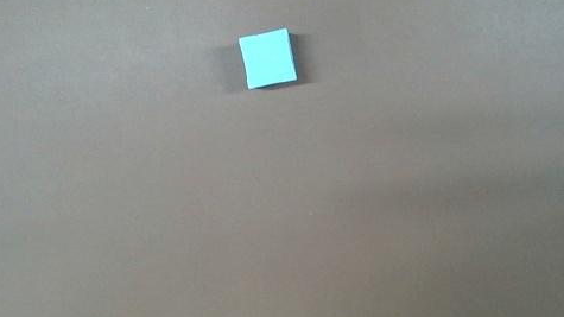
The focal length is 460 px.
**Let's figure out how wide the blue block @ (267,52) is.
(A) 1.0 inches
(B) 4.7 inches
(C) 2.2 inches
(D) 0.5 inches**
(C)

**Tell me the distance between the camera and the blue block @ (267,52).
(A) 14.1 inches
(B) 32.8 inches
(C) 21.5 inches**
(C)

